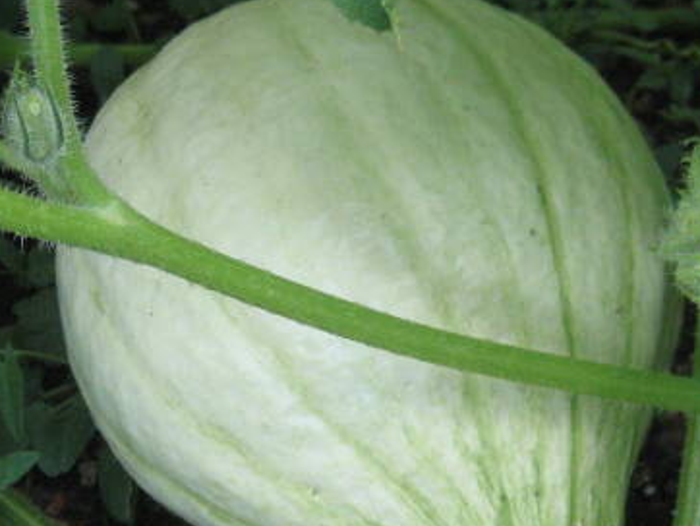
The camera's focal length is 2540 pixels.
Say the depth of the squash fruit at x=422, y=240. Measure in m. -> Approximately 0.895 m.
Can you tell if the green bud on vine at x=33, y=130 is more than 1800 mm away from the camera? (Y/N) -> N
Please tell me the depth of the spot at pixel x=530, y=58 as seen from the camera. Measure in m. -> Somewhere near 0.960 m.
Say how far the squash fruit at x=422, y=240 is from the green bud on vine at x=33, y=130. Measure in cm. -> It's about 16.6 cm.
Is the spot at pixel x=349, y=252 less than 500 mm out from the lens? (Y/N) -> N
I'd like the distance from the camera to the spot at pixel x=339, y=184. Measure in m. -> Looks like 0.901 m.
